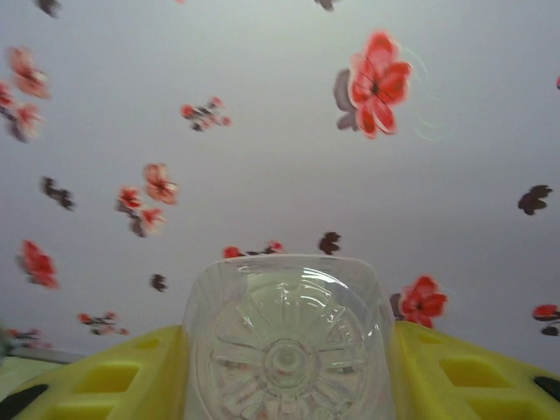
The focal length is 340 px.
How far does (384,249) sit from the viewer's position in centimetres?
50.3

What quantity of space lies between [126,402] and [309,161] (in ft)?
1.384

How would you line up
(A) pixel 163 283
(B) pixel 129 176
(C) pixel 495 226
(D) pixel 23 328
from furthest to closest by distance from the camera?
(D) pixel 23 328 > (A) pixel 163 283 > (B) pixel 129 176 > (C) pixel 495 226

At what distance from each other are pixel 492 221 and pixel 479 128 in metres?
0.131

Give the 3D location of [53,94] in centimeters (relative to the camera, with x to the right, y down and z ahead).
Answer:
(-33.7, -17.2, 49.6)

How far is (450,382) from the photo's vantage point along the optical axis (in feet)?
0.202

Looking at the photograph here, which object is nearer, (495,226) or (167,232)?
(495,226)

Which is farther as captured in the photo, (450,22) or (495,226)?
(495,226)

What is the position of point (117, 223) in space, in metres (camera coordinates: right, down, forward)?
(-0.285, 0.022, 0.586)

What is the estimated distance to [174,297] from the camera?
2.097ft

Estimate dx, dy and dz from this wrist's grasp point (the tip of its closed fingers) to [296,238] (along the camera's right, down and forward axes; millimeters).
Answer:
(19, 6, 433)

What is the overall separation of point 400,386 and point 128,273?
64.0cm

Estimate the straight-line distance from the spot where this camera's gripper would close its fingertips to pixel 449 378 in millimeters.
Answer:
42

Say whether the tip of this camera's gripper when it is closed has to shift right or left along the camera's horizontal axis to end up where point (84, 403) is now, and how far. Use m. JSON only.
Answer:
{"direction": "left", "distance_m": 0.036}

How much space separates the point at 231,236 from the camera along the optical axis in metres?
0.549

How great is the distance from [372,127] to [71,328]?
759mm

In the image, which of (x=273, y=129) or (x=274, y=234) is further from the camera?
(x=274, y=234)

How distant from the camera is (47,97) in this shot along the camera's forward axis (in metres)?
0.500

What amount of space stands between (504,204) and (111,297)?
2.280 ft

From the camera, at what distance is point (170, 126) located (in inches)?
19.05

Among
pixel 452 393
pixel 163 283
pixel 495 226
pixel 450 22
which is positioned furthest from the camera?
pixel 163 283

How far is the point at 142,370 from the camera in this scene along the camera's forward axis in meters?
0.069

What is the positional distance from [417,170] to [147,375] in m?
0.430

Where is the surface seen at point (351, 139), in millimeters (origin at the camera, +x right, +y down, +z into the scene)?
(89, -92, 439)

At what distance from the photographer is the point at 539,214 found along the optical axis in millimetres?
433

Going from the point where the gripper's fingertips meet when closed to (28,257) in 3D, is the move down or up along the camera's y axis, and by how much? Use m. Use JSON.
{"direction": "down", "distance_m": 0.057}

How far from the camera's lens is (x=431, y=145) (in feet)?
1.382
